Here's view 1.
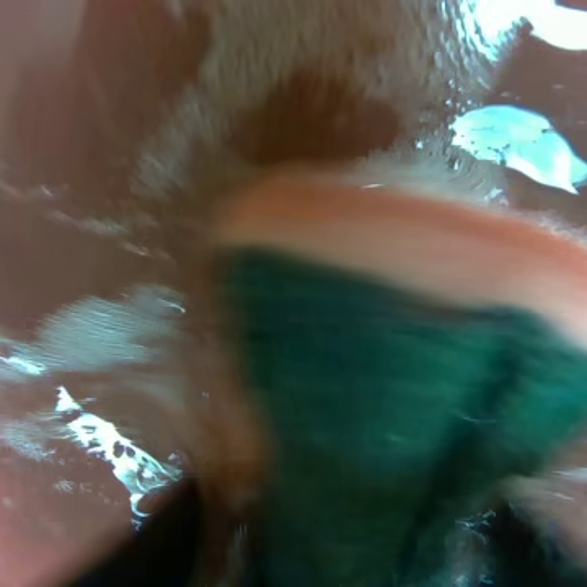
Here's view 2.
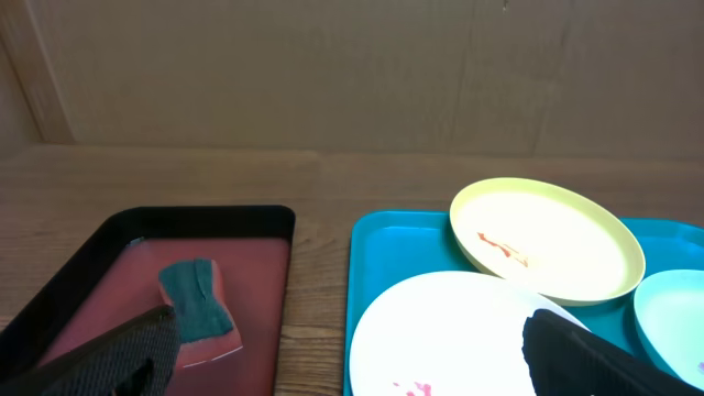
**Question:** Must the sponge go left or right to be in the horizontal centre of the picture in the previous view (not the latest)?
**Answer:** left

